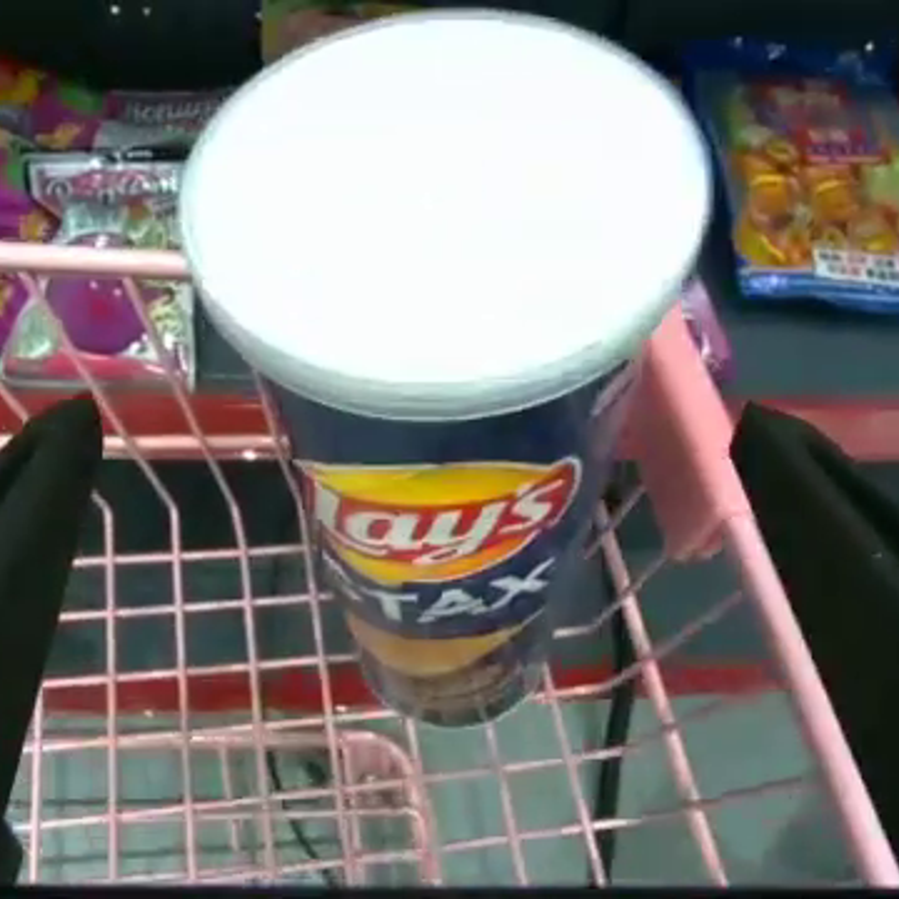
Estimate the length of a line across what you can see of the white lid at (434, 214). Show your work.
True span ≈ 7.0 cm
Opposite edges: (181, 214), (705, 214)
Apparent span = 705 - 181 = 524 px
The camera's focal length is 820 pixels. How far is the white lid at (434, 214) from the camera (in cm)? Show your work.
Depth = focal length · true span / apparent span = 820 · 7.0 / 524 = 11.0 cm
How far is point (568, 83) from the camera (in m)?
0.12
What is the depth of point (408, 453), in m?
0.11
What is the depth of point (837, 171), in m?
0.53
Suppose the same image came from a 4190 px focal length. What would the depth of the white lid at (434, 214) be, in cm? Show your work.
Depth = focal length · true span / apparent span = 4190 · 7.0 / 524 = 56.0 cm
